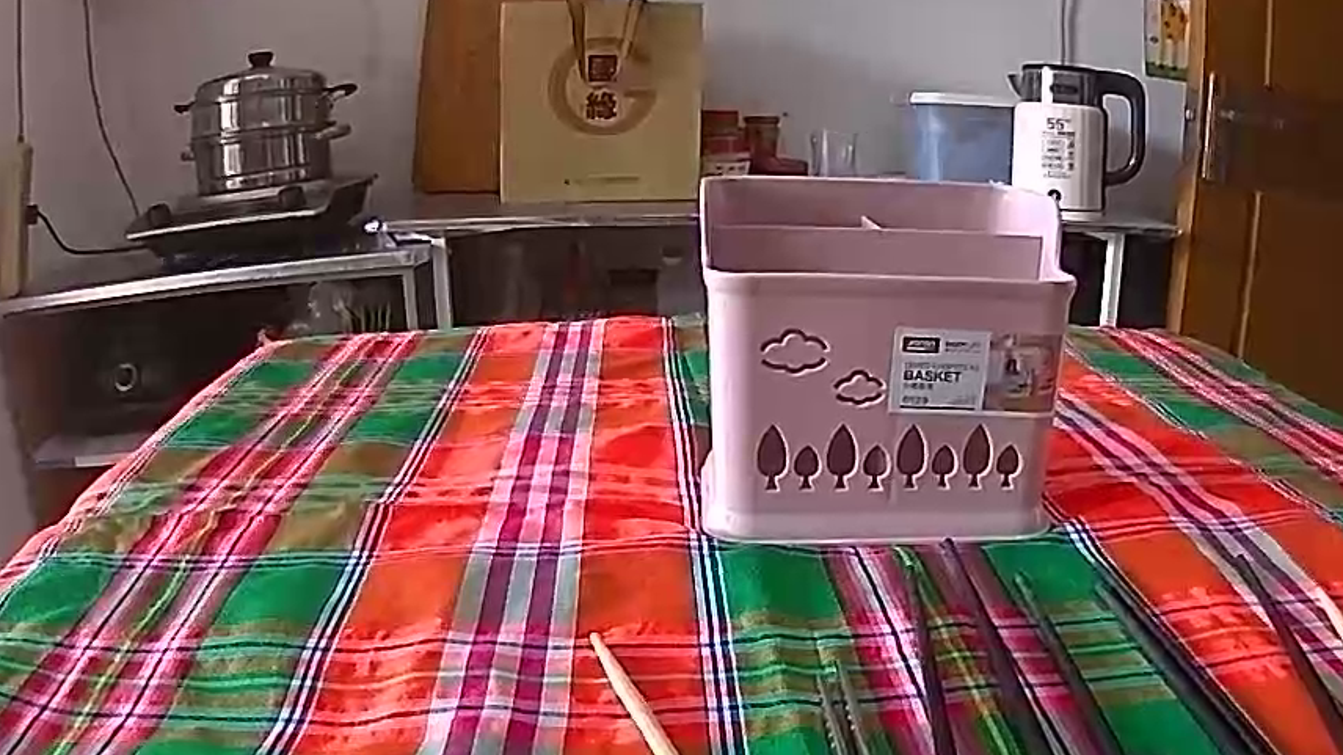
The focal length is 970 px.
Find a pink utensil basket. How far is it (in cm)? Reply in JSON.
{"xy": [885, 322], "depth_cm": 36.3}
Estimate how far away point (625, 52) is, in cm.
135.0
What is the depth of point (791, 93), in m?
1.662
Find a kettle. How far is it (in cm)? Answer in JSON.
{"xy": [1059, 124], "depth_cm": 130.4}
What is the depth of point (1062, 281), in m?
0.363
